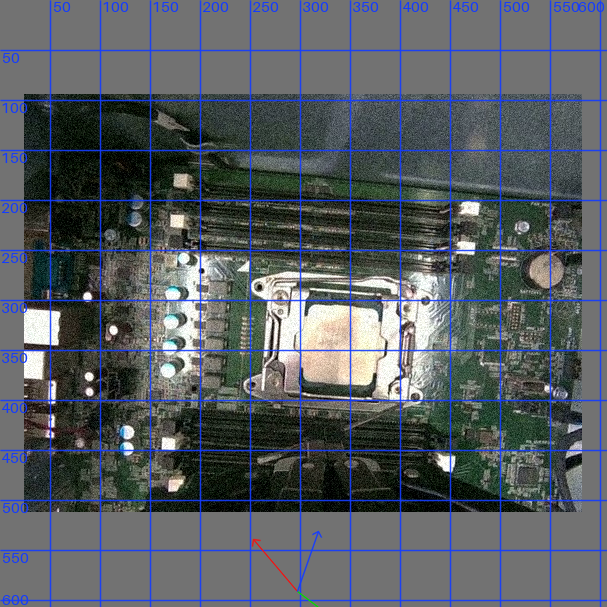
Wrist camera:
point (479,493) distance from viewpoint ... 3.8 inches
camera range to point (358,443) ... 7.8 inches
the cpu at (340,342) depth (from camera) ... 7.5 inches
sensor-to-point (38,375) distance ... 6.5 inches
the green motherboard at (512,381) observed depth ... 8.0 inches
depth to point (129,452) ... 7.5 inches
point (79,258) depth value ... 7.5 inches
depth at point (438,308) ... 7.8 inches
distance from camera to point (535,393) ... 8.0 inches
